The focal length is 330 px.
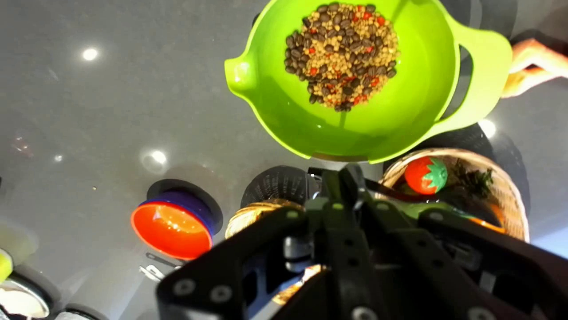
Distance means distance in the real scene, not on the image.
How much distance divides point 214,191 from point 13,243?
0.621 m

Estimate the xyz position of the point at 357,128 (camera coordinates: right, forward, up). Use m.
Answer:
(0.084, 0.375, 0.036)

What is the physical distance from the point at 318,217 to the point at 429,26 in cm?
23.7

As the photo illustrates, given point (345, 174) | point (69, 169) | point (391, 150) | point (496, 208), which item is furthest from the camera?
point (69, 169)

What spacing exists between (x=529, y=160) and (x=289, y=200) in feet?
1.042

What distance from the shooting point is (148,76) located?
44.0cm

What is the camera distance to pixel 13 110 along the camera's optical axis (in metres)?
0.535

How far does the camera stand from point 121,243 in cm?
69.6

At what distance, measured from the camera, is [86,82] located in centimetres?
47.0

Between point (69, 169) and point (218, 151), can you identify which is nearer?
point (218, 151)

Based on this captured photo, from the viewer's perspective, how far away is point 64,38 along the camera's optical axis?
0.434 meters

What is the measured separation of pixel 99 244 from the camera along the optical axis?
28.24 inches

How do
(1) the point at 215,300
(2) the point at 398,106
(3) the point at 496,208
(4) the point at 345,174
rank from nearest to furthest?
1. (1) the point at 215,300
2. (4) the point at 345,174
3. (2) the point at 398,106
4. (3) the point at 496,208

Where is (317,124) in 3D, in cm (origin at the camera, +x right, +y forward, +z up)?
(3.8, 38.1, 4.2)

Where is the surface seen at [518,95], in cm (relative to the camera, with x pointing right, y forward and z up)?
(25.3, 35.2, 7.0)

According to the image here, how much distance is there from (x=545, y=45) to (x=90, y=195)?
2.363ft

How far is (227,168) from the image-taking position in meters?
0.508

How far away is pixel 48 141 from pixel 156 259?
0.311m

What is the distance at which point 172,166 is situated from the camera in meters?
0.532

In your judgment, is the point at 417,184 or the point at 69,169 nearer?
the point at 417,184

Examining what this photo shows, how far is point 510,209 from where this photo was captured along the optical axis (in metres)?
0.370

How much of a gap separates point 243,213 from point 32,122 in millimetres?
394

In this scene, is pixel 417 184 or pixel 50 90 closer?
pixel 417 184
